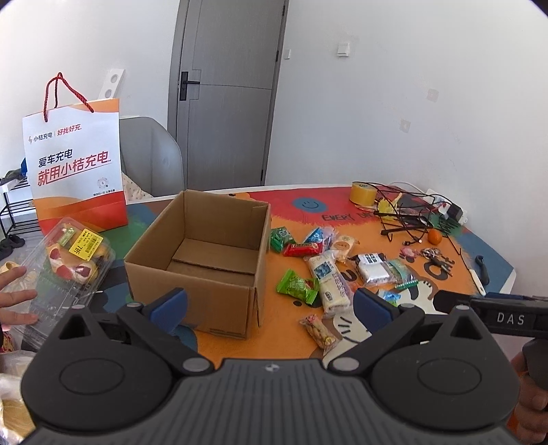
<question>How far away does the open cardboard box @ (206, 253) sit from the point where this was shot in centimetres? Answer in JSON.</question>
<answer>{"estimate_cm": 43.0}</answer>
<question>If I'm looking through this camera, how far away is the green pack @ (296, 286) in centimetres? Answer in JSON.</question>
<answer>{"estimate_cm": 37.1}</answer>
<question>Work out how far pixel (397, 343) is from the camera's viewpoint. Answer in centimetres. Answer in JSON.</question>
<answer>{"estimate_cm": 6.8}</answer>
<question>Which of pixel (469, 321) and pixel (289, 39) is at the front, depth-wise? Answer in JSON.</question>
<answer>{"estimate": "pixel (469, 321)"}</answer>
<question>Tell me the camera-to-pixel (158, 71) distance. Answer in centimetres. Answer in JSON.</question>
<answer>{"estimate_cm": 147.5}</answer>
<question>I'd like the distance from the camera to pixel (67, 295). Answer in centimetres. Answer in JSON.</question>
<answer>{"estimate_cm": 28.5}</answer>
